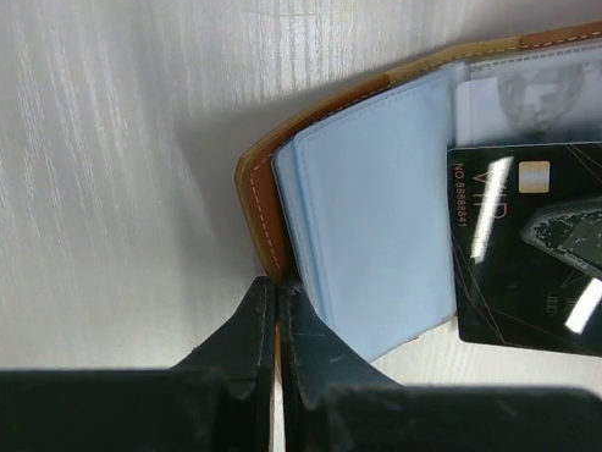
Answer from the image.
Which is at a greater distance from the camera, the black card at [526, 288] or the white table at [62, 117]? the black card
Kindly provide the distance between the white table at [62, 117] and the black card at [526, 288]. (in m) about 0.152 m
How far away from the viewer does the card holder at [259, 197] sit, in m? about 0.122 m
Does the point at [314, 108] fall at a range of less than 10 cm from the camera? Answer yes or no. no
